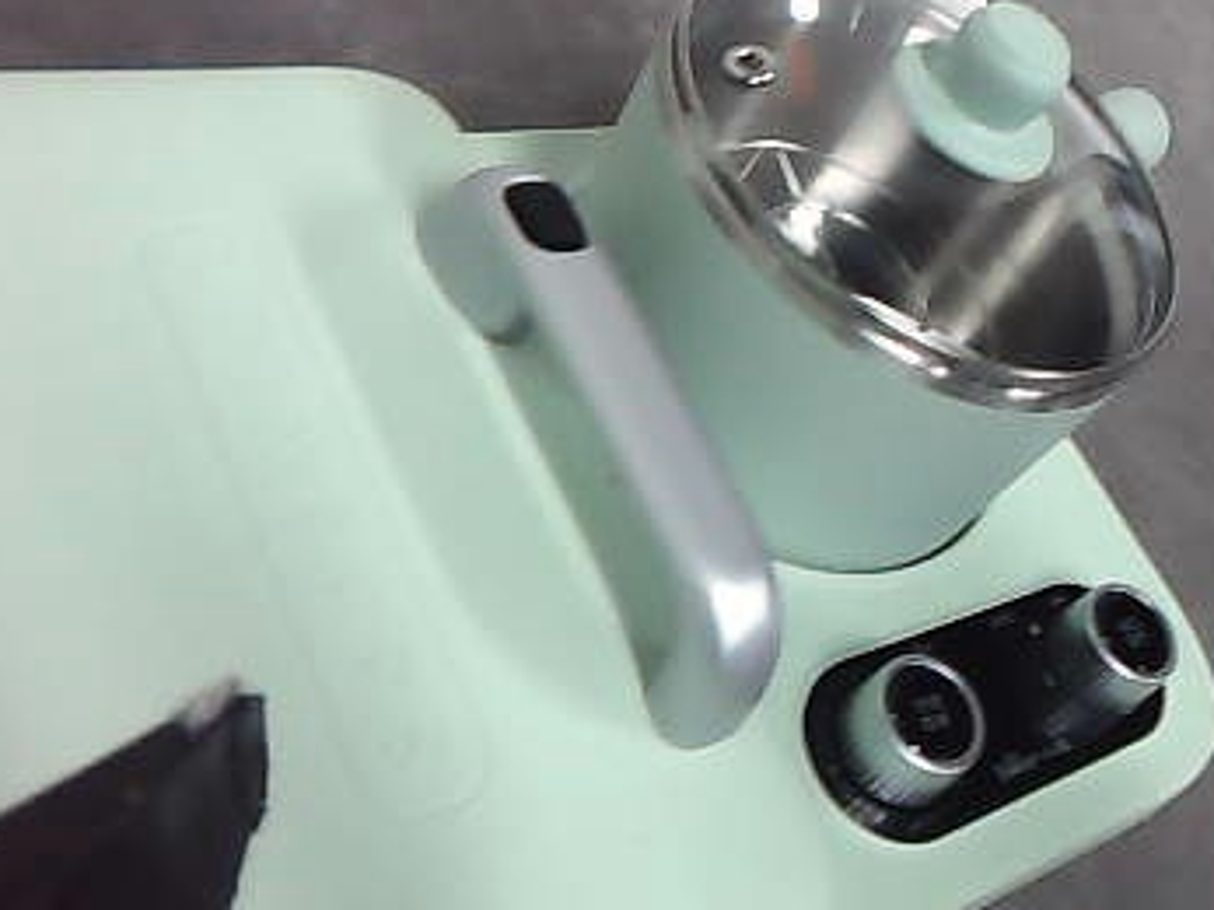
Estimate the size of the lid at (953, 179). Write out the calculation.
True size ≈ 15.3 cm
Edges: (677, 32), (1171, 295)
Apparent size = sqrt((1171 - 677)^2 + (295 - 32)^2) = 560 px
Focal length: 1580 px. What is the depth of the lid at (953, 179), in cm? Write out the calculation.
Depth = focal length * true size / apparent size = 1580 * 15.3 / 560 = 43.2 cm
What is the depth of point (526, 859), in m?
0.307
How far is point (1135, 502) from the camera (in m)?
0.616
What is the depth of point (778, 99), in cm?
42.9
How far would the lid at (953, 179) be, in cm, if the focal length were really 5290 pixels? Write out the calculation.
Depth = focal length * true size / apparent size = 5290 * 15.3 / 560 = 144.5 cm
